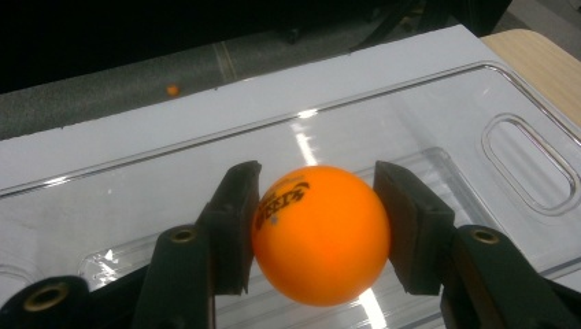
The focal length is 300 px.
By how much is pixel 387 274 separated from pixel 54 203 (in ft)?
0.566

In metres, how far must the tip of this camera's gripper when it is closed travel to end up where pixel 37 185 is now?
0.118

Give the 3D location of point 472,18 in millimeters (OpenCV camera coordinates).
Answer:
(692, -555, 1123)

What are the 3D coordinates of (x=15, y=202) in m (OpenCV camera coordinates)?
(-0.119, 0.016, 0.128)

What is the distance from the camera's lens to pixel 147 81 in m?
1.166

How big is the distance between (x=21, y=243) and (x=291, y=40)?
1289 mm

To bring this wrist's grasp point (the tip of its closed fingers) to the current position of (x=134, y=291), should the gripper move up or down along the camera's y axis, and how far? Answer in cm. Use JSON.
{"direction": "down", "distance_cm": 2.1}

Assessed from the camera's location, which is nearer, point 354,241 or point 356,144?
point 354,241

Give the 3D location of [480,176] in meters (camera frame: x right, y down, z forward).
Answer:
(0.127, 0.008, 0.198)

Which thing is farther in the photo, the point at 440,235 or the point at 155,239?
the point at 155,239

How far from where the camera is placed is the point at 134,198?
0.198 metres

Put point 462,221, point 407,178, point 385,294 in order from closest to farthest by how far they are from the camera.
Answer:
point 407,178 → point 385,294 → point 462,221

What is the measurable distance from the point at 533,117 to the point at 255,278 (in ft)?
0.552

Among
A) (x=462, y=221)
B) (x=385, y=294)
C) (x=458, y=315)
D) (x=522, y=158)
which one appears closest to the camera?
(x=458, y=315)

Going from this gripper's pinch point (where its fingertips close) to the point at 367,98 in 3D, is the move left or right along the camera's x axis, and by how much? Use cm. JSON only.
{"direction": "right", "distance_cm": 3.0}

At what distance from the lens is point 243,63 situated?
1215mm

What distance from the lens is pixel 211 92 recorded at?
0.253 m

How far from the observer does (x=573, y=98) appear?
26.0 cm

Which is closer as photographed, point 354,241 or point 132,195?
point 354,241

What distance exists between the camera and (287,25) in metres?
1.234

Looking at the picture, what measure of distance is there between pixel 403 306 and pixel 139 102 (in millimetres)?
1182

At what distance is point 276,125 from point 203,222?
8.1cm

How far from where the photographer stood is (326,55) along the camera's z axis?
4.098ft

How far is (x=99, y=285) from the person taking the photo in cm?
17.0

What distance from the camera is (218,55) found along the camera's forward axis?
1238 mm

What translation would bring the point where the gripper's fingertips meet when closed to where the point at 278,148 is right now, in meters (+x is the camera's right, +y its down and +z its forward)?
(-0.017, -0.018, 0.103)

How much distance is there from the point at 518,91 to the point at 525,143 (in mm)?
88
